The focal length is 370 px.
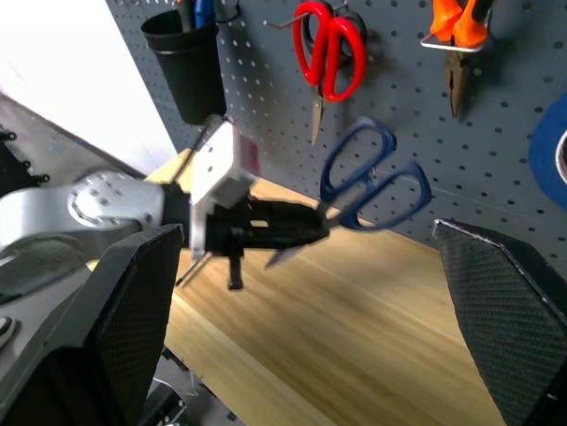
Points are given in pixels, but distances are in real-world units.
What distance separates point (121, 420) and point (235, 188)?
0.208 metres

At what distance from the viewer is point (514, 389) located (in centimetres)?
7.2

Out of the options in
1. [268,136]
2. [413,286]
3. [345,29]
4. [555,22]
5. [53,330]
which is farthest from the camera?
[268,136]

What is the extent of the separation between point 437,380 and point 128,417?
36.2 cm

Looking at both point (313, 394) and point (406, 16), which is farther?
point (313, 394)

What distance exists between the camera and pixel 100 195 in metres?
0.274

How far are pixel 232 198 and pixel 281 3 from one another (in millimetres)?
244

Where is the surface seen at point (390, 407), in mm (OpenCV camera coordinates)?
(102, 185, 351)

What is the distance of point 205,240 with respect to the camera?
288 millimetres

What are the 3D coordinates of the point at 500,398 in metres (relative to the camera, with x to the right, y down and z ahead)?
(0.044, 0.038, 0.076)

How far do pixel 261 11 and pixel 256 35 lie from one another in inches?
1.21

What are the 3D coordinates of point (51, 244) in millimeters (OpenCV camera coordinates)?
(-165, 23, 258)

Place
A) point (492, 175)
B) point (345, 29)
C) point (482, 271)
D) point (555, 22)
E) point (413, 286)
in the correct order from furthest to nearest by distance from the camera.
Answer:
point (413, 286) > point (492, 175) > point (345, 29) > point (555, 22) > point (482, 271)

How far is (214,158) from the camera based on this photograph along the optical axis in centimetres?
27.0

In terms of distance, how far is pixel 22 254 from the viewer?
25.4 centimetres

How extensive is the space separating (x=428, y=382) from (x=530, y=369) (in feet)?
1.106

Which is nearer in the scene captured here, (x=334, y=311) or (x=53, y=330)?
(x=53, y=330)

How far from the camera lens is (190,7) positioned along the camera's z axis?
0.390 meters

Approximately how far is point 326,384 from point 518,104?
0.312 meters

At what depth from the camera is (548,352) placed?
0.206 ft

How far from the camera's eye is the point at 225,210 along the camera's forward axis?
28.9 cm

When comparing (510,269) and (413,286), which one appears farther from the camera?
(413,286)

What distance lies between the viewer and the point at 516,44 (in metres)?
0.270
